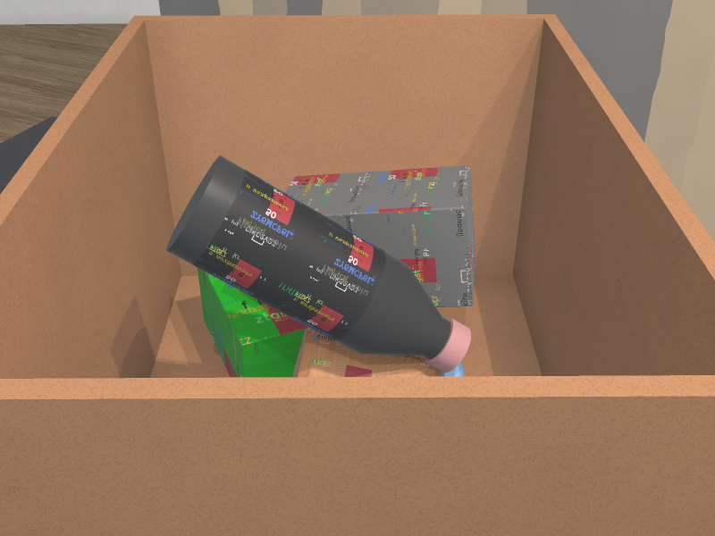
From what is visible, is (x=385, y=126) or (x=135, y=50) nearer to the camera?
(x=135, y=50)

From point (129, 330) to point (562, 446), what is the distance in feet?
1.13

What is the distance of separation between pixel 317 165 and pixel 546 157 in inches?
6.94

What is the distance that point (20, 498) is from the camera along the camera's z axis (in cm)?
27.8

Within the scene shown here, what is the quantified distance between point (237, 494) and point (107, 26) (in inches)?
130.80

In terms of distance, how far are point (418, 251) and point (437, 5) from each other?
572 millimetres

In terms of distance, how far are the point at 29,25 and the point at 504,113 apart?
3.15 meters

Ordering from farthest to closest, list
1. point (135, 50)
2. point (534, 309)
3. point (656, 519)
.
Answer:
point (534, 309) > point (135, 50) > point (656, 519)

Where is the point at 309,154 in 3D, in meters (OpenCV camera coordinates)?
(-0.037, -0.087, 0.637)

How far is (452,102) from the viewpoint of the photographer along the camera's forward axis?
0.61 meters

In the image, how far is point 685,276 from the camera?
0.33 m

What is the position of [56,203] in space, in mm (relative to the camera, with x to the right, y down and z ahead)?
(-148, -32, 406)

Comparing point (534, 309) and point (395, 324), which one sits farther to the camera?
point (534, 309)

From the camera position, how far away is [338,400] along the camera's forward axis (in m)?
0.25

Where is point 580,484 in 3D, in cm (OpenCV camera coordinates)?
(7.5, 7.2, 27.6)

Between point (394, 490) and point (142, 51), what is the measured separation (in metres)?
0.41

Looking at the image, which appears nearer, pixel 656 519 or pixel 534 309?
pixel 656 519

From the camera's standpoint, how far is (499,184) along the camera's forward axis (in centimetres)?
65.2

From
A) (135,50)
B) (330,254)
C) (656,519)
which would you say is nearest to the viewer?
(656,519)

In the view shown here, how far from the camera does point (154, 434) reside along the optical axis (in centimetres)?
26.2

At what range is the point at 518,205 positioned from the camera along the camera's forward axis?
66.3cm

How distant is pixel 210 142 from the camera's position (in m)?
0.63

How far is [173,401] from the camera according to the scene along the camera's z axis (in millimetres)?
254
